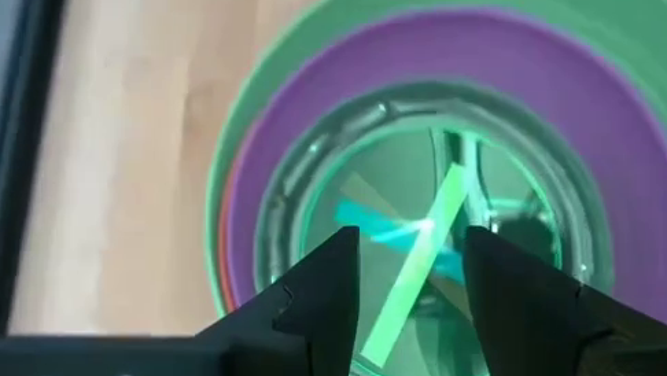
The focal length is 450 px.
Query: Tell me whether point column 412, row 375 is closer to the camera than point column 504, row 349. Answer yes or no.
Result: no
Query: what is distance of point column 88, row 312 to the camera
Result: 29.0 cm
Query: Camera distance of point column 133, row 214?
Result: 29.4 cm
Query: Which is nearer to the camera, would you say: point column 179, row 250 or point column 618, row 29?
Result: point column 618, row 29
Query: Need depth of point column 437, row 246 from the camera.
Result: 21.2 cm
